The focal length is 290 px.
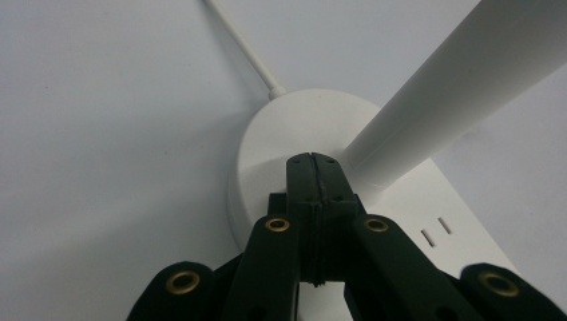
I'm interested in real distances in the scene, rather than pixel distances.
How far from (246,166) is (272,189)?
13 millimetres

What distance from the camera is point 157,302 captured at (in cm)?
5.1

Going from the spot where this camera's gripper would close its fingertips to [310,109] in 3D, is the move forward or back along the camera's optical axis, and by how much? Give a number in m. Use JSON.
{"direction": "forward", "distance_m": 0.024}

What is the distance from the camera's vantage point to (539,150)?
0.766ft

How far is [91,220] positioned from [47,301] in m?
0.03

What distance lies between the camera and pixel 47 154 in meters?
0.12

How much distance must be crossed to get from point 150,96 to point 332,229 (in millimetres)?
120

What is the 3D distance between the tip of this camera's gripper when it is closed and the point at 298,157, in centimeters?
0.9

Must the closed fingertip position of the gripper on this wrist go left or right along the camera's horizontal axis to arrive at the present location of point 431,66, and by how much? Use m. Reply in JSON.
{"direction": "right", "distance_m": 0.027}

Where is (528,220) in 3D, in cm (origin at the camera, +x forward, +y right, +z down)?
(18.9, 16.3, 4.0)

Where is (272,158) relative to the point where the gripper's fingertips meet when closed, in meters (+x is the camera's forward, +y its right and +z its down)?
(0.005, -0.015, -0.007)

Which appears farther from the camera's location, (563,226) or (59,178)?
(563,226)

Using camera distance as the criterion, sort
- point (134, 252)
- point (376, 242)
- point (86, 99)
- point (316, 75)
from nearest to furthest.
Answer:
point (376, 242) < point (134, 252) < point (86, 99) < point (316, 75)

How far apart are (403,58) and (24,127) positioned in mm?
250

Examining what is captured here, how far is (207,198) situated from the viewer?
0.13 m

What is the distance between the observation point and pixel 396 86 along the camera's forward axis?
21.7 cm

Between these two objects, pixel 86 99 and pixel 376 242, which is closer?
pixel 376 242

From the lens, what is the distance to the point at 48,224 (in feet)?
0.36

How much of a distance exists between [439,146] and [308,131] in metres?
0.06

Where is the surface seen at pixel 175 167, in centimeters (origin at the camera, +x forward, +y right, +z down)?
(13.5, -4.9, 0.4)

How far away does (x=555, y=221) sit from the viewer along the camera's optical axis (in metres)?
0.20

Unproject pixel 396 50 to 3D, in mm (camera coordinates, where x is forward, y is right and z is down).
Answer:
(241, 96, -92)

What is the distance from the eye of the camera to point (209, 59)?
17.3cm

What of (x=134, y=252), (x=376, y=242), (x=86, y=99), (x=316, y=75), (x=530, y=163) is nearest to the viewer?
(x=376, y=242)

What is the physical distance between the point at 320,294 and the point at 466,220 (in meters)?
0.09

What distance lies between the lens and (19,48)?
14.0 centimetres

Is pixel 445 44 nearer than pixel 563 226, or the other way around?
pixel 445 44
